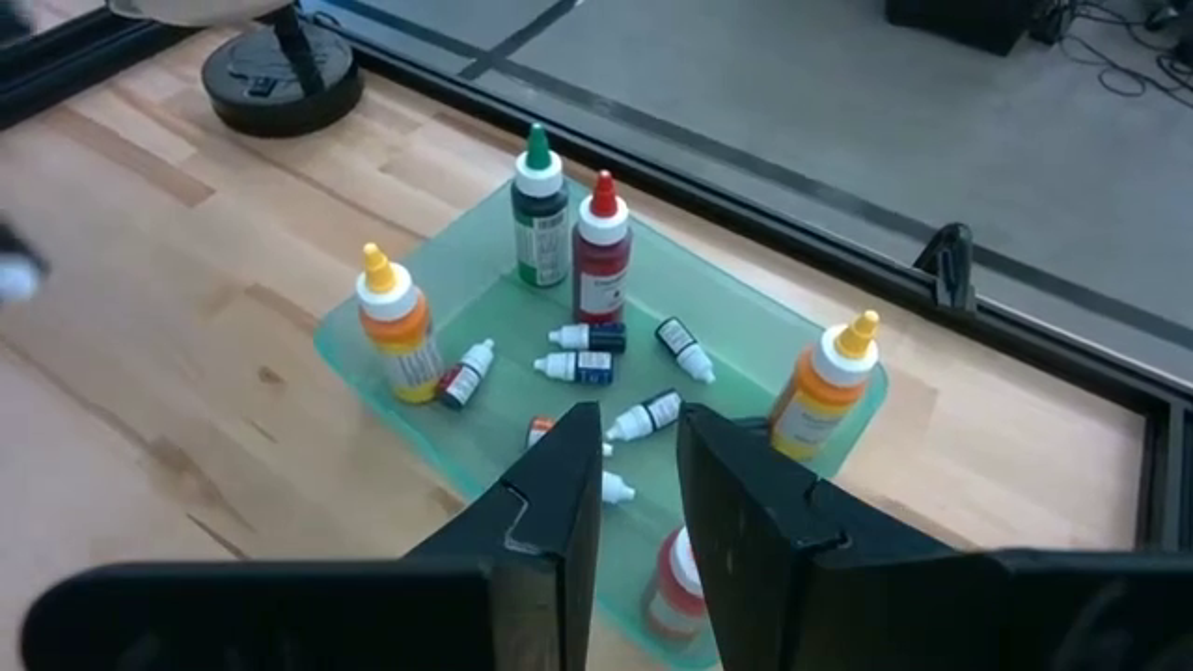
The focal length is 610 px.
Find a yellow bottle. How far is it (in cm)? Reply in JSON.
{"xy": [839, 360], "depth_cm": 28.8}
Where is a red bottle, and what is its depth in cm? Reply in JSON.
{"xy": [603, 235], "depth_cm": 33.5}
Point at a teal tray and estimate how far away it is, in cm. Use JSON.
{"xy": [487, 306], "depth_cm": 41.7}
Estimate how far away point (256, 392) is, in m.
0.373
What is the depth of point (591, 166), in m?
0.500
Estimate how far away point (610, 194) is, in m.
0.319
